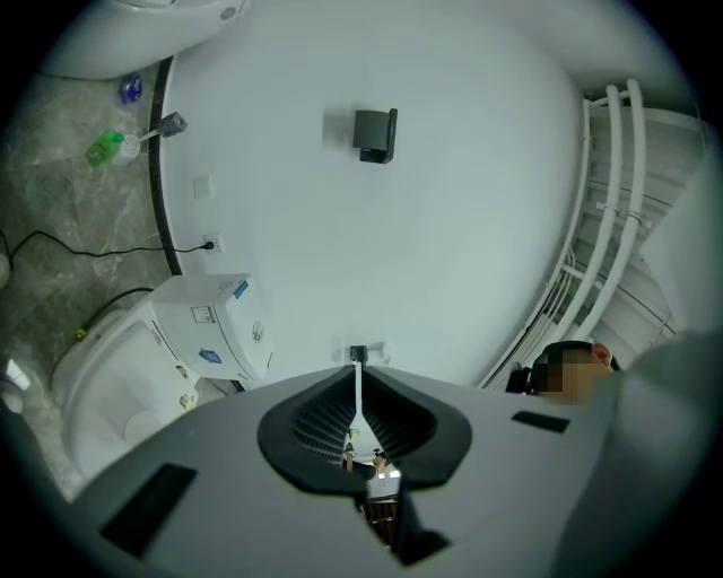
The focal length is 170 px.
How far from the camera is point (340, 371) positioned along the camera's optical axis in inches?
3.78

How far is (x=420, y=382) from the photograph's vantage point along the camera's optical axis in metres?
0.081

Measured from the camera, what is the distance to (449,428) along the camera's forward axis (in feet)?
0.147

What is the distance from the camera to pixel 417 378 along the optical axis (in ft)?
0.280

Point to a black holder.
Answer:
[373, 134]

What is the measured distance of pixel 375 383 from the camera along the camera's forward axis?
9.0cm

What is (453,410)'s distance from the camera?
0.054 meters

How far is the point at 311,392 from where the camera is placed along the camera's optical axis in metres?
0.072

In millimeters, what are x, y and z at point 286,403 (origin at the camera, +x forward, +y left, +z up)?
(61, 32, -50)

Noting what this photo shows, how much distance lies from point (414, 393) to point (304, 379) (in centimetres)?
5.8

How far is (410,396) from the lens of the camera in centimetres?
6.7

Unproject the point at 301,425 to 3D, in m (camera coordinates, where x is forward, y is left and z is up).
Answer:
(0.057, 0.025, -0.057)

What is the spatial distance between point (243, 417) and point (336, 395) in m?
0.049
